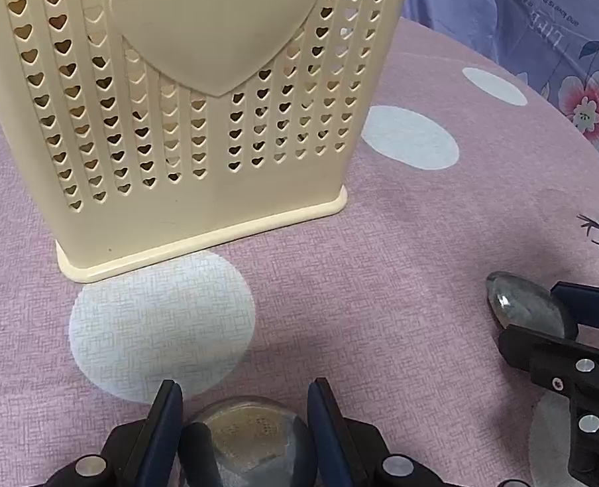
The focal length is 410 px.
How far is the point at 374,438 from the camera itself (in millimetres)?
88

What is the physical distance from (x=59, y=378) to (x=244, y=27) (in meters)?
0.126

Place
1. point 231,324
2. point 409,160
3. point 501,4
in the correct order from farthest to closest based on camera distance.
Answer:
point 501,4 > point 409,160 > point 231,324

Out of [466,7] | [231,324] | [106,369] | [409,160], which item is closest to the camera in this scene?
[106,369]

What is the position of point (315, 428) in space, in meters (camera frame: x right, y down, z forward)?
(0.005, 0.050, 0.104)

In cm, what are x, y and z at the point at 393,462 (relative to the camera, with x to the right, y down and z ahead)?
(2.1, 4.6, 7.7)

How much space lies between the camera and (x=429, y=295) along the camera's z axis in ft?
0.540

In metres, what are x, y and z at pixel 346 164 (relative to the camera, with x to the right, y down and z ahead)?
(0.020, -0.034, 0.171)

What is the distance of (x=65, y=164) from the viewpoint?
10.6 centimetres

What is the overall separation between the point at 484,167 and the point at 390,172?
0.242 feet

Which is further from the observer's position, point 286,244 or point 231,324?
point 286,244

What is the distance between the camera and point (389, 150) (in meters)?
0.229

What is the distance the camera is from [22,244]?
0.150m

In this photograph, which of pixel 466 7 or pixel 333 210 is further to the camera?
pixel 466 7

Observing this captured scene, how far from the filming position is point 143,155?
4.75 inches

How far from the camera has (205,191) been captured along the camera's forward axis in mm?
144

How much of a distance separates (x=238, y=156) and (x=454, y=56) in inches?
13.60

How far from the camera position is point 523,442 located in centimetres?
12.6

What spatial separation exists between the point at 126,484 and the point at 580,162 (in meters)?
0.371

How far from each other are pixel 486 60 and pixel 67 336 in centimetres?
46.9

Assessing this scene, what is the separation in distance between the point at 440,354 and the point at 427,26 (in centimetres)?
58.6

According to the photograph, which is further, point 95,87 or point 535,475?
point 535,475

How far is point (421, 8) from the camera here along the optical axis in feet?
1.802
